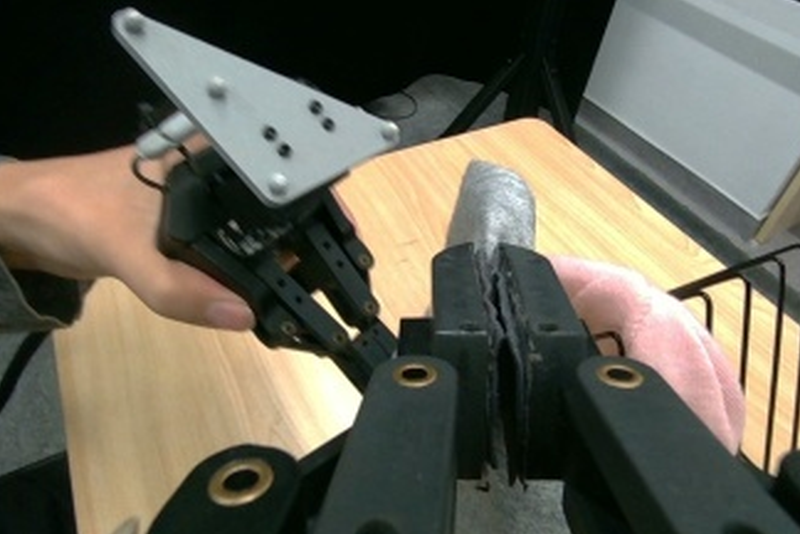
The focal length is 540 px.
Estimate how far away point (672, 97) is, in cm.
158.1
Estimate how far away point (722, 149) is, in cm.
150.0
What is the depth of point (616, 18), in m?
1.659
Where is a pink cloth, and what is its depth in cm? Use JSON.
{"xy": [620, 305], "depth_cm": 25.1}
